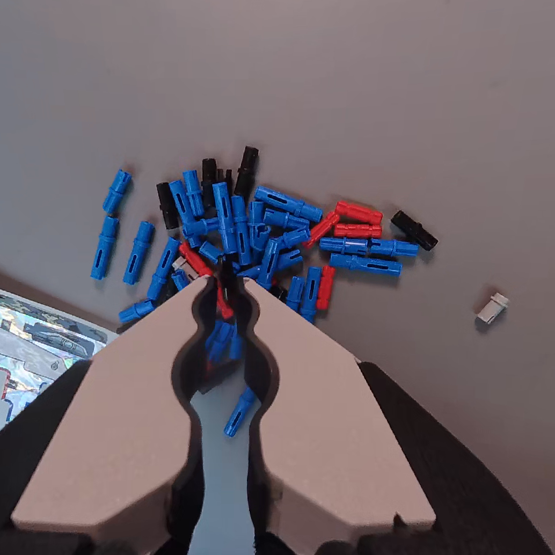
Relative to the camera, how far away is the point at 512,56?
0.149 meters

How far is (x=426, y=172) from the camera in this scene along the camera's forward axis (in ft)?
0.504

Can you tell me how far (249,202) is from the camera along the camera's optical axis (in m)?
0.156

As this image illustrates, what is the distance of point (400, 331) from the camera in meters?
0.159

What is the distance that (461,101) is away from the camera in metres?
0.151

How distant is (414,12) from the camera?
149 mm

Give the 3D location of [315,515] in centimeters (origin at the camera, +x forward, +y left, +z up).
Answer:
(6.3, -0.5, -3.7)

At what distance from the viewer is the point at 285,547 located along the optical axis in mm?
168

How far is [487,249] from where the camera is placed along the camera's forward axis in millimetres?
155

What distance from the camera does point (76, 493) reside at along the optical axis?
0.061 metres
